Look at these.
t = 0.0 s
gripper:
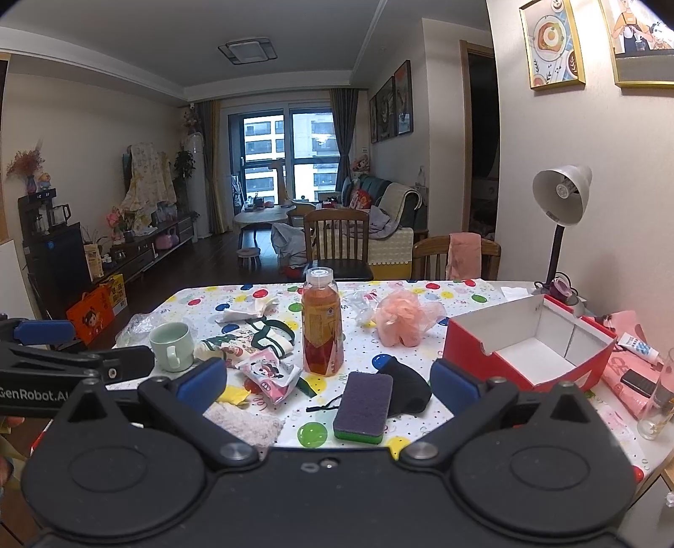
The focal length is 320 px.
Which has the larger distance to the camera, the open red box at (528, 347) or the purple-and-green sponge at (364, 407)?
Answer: The open red box.
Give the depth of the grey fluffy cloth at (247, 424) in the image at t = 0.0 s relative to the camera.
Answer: 402 millimeters.
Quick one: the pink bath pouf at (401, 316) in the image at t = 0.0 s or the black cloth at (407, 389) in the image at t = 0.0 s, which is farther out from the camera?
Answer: The pink bath pouf.
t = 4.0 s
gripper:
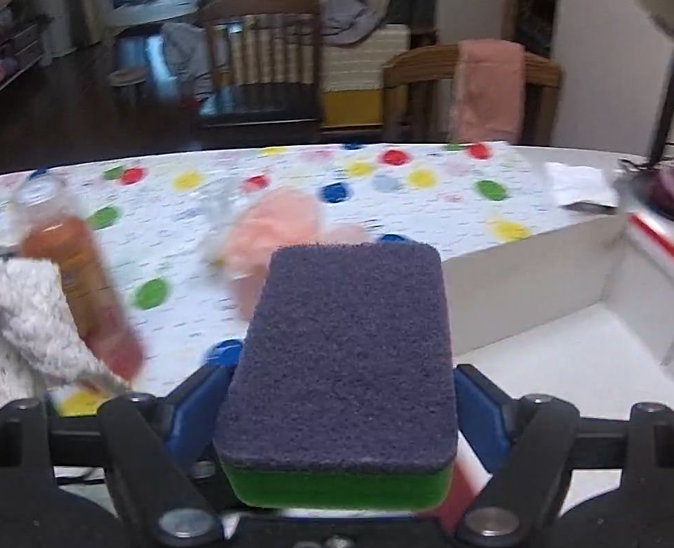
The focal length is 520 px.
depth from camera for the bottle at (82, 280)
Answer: 331 millimeters.
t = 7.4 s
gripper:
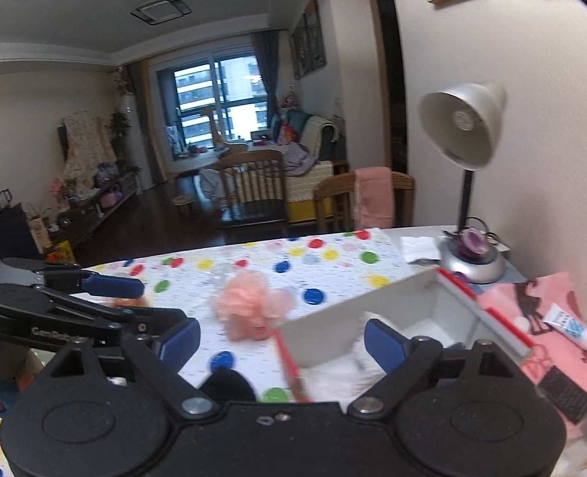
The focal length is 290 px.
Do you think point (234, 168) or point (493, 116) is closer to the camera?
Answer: Point (493, 116).
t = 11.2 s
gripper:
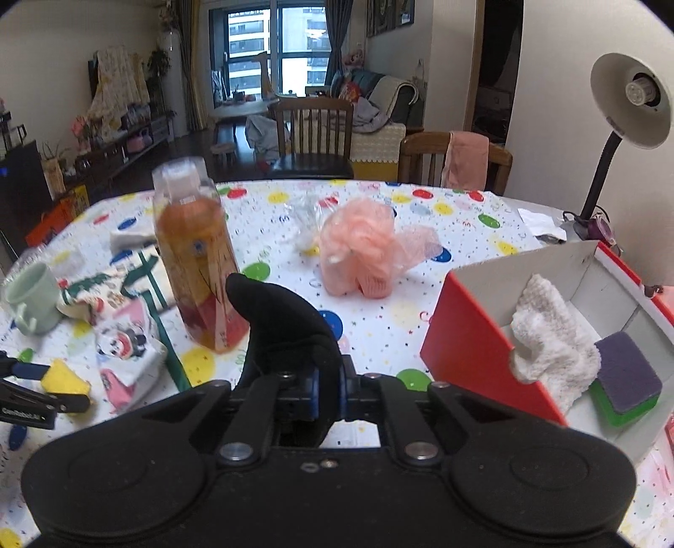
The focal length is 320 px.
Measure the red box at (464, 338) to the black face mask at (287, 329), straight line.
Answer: 144 millimeters.
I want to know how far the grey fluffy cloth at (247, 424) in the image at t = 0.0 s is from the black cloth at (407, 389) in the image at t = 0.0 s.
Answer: 242 millimeters.
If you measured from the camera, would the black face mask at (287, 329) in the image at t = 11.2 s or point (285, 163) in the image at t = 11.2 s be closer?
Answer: The black face mask at (287, 329) in the image at t = 11.2 s.
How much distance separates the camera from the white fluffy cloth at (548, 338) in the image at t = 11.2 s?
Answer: 251 millimeters.
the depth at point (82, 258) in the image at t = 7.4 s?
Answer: 2475 millimeters.
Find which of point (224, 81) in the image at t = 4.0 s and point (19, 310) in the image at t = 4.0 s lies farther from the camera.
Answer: Point (224, 81) in the image at t = 4.0 s.
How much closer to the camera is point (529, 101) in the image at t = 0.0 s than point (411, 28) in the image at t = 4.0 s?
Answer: 1052 millimeters.
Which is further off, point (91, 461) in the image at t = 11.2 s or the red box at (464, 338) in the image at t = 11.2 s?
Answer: The red box at (464, 338) in the image at t = 11.2 s.
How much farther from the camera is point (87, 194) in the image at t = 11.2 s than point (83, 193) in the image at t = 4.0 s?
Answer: 1429 millimeters.
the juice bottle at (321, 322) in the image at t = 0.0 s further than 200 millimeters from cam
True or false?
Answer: True.
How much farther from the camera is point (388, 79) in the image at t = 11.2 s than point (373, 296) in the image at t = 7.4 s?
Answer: 1568 millimeters.
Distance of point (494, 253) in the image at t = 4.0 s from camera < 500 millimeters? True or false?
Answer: True.
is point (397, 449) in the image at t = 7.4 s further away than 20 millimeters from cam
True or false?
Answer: True.
